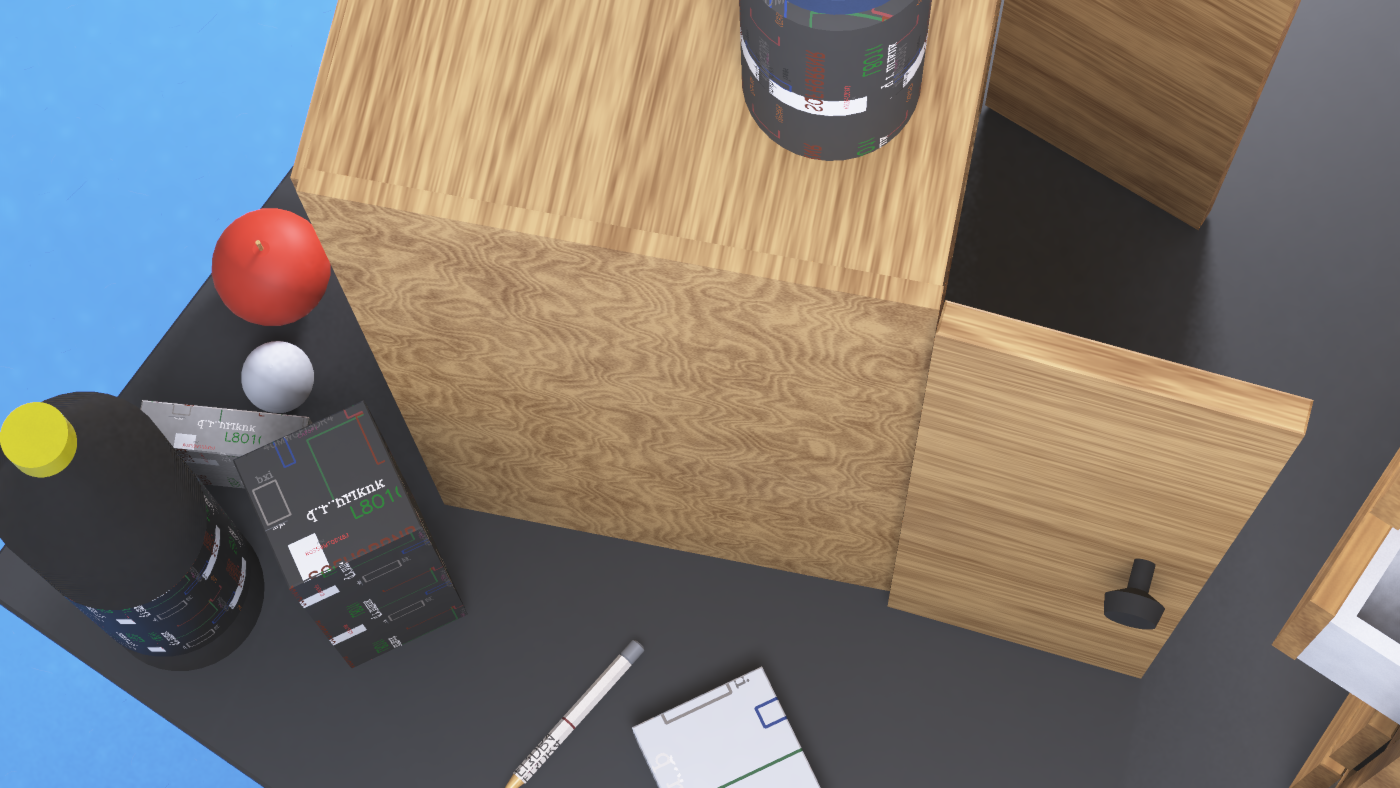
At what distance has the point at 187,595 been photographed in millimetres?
1339

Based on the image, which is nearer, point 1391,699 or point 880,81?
point 880,81

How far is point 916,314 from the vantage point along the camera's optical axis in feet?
3.34

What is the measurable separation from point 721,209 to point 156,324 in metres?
1.46

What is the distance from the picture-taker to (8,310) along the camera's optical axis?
2.40m

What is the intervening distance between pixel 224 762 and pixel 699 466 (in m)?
1.10

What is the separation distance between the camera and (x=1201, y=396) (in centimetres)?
99.5

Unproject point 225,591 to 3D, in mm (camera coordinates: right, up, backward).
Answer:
(-245, -102, -1387)

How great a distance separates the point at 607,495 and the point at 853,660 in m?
0.17

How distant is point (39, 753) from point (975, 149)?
1.13 m

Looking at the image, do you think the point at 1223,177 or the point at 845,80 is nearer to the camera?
the point at 845,80

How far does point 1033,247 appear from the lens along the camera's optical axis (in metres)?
1.52

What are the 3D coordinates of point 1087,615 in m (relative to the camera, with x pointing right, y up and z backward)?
(0.194, -0.111, -1.344)

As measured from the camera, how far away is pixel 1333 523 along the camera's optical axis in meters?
1.47

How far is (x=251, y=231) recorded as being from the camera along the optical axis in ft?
4.83

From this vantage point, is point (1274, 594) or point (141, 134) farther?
point (141, 134)

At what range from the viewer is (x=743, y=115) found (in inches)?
40.66
